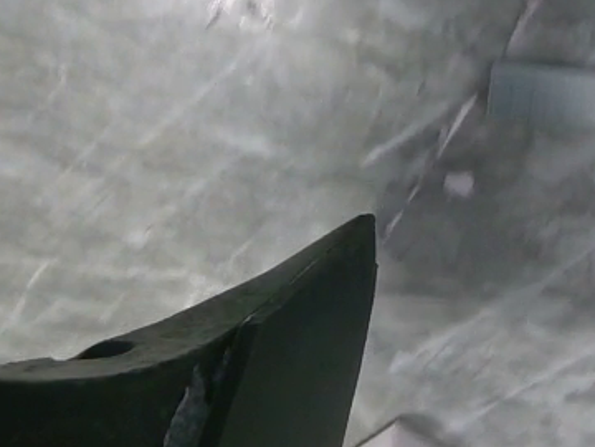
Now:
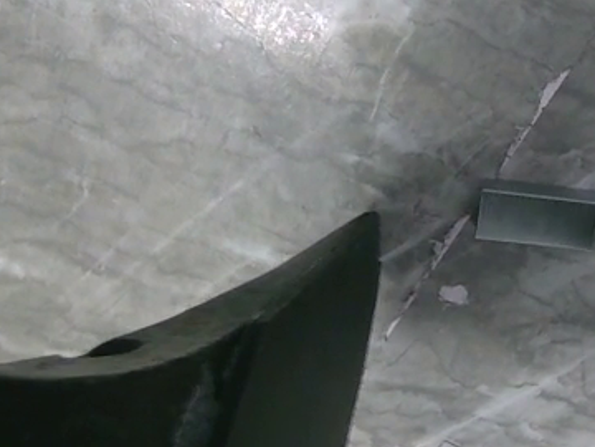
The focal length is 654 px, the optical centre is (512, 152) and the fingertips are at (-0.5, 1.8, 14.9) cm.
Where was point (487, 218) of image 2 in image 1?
[496, 102]
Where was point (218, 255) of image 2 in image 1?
[211, 147]
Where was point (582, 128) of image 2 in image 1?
out of view
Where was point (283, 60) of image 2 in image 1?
out of view
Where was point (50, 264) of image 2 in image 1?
[25, 161]
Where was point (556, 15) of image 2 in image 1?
out of view
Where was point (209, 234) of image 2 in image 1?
[200, 123]
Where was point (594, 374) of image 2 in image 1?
out of view
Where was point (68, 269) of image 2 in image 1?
[45, 166]
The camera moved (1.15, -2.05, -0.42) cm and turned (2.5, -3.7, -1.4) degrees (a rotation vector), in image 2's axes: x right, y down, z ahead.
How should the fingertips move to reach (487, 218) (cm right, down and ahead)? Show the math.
In image 1: (496, 102)
Lens distortion: small
With the camera's turn undone = (496, 102) rotated by (-2.5, 3.7, 1.4) degrees = (539, 131)
Parallax in y = 131 - 218 = -87 px
Pixels from centre = 131 - 152 = -21 px
Depth = (focal length * move down - pixels from centre * move ahead) / parallax = (654 * (-2.05) - (-21) * (-0.42)) / (-87) = (-1340.7 - 8.82) / (-87) = -1349.52 / (-87) = 15.5 cm
Right of the camera = (x - centre x) * depth / focal length = (487 - 512) * 15.5 / 654 = -0.6 cm
Down from the camera = (y - centre y) * depth / focal length = (218 - 152) * 15.5 / 654 = 1.6 cm
Offset = (right, down, depth) - fingertips = (-0.6, 1.6, 15.5) - (-0.5, 1.8, 14.9) = (-0.1, -0.2, 0.6) cm
Would closing now pinch that exact spot? maybe
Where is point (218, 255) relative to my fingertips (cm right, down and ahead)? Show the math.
In image 1: (211, 147)
Lens distortion: small
With the camera's turn undone = (211, 147) rotated by (-2.5, 3.7, 1.4) degrees = (261, 169)
Parallax in y = 169 - 255 = -86 px
Pixels from centre = 169 - 152 = 17 px
Depth = (focal length * move down - pixels from centre * move ahead) / parallax = (654 * (-2.05) - 17 * (-0.42)) / (-86) = (-1340.7 - (-7.14)) / (-86) = -1333.56 / (-86) = 15.5 cm
Right of the camera = (x - centre x) * depth / focal length = (218 - 512) * 15.5 / 654 = -7.0 cm
Down from the camera = (y - centre y) * depth / focal length = (255 - 152) * 15.5 / 654 = 2.4 cm
Offset = (right, down, depth) - fingertips = (-7.0, 2.4, 15.5) - (-0.5, 1.8, 14.9) = (-6.5, 0.6, 0.6) cm
Would closing now pinch that exact spot? no
